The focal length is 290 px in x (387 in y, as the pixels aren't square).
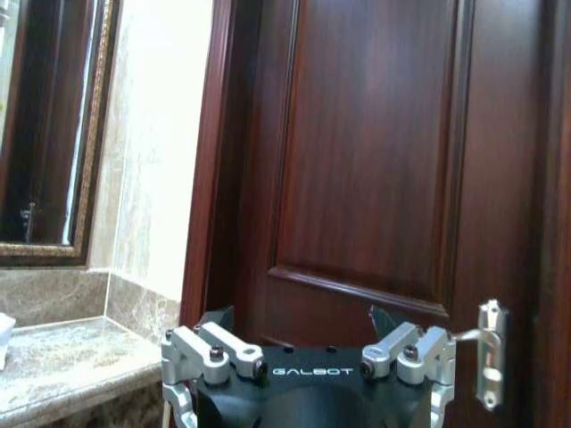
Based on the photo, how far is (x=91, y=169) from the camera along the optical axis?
885mm

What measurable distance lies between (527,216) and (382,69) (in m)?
0.368

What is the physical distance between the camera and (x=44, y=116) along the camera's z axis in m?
1.587

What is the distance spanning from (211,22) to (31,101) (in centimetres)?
141.0

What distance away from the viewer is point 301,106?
0.779 m

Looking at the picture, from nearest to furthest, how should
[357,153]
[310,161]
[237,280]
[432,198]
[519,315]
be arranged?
[519,315] → [432,198] → [357,153] → [310,161] → [237,280]

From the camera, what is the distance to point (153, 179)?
93.2 cm

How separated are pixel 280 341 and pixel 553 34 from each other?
696mm

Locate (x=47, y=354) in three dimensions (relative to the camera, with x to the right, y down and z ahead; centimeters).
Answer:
(-57.3, 24.5, 69.0)

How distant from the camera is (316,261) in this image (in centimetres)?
71.8

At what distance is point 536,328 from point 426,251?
0.197 metres

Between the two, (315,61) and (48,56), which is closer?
(315,61)

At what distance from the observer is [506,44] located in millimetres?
549

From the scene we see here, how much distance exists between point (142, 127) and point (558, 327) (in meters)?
1.115

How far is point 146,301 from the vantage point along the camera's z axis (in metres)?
0.861

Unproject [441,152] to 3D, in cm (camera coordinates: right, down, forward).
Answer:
(31.8, -10.3, 59.4)

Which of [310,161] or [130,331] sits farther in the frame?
[130,331]

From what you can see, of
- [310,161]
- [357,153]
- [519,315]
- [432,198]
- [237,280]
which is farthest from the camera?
[237,280]

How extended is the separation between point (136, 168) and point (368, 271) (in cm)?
79.7

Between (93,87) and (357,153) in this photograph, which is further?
(93,87)

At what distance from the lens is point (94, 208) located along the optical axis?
0.916 metres

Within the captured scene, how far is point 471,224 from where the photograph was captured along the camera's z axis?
55.5 cm

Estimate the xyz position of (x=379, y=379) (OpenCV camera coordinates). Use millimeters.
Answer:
(40, 52, 124)
